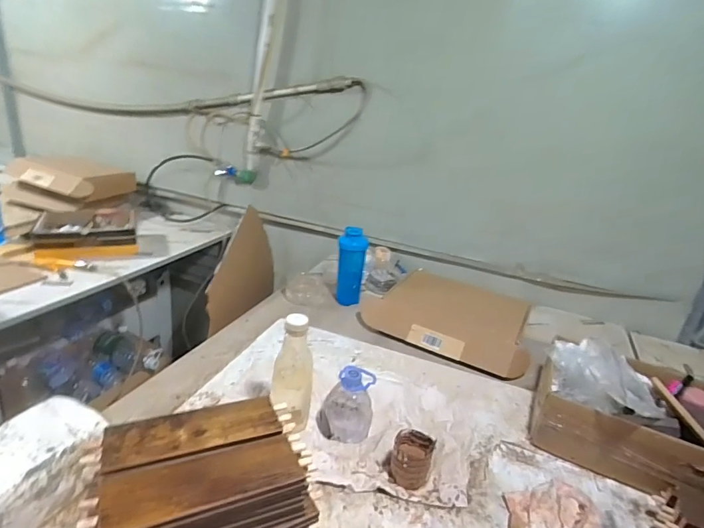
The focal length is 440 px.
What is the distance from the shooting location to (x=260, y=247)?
5.067 ft

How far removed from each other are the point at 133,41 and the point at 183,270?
3.410 ft

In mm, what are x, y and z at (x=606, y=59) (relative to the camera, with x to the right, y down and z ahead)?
(921, -741, 1582)

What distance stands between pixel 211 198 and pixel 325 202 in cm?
48.9

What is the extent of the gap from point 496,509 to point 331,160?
135.6 centimetres

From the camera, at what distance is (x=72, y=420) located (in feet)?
2.136

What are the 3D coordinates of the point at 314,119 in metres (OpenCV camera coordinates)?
(-0.136, -0.522, 1.581)

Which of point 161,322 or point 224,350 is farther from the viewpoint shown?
point 161,322

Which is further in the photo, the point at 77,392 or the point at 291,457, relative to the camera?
the point at 77,392

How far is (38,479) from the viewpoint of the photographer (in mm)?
579

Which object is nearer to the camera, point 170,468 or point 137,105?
point 170,468

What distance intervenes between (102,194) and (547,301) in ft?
5.713

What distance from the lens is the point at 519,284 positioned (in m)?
1.497

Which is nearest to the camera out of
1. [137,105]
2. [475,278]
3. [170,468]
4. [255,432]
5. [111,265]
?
[170,468]

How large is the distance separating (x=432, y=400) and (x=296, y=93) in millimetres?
1169

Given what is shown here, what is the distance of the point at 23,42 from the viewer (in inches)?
81.45

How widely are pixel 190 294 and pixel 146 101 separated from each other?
3.049 ft

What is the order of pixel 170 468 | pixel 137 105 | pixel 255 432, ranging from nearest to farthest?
pixel 170 468
pixel 255 432
pixel 137 105

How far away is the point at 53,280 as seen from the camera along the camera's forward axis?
1329 millimetres

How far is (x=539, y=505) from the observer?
673mm

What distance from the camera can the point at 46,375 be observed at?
1.472 meters

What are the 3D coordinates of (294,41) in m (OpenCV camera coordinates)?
(-0.201, -0.780, 1.531)

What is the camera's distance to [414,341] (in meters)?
1.096
